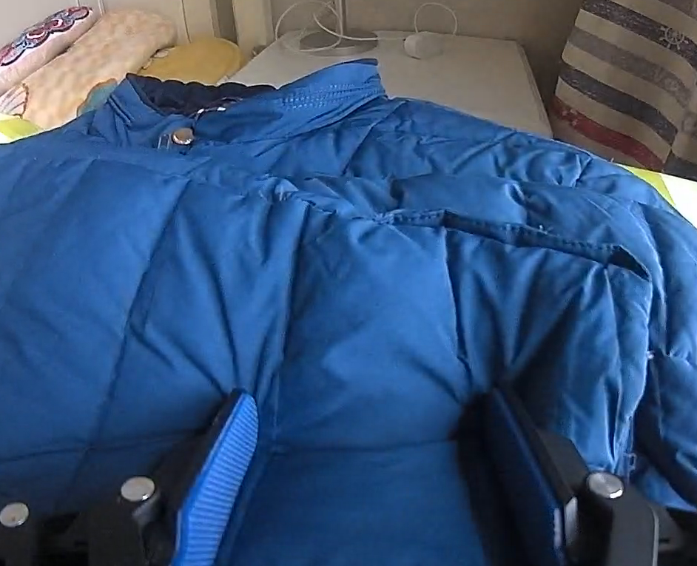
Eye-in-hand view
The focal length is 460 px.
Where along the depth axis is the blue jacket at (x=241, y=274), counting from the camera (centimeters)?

Depth: 13.1 cm.

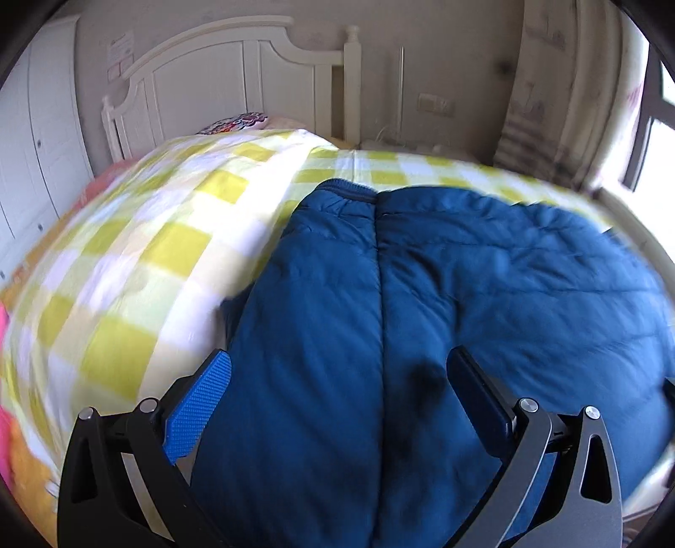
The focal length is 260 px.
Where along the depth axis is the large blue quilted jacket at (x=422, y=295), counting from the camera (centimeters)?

Depth: 15.3 cm.

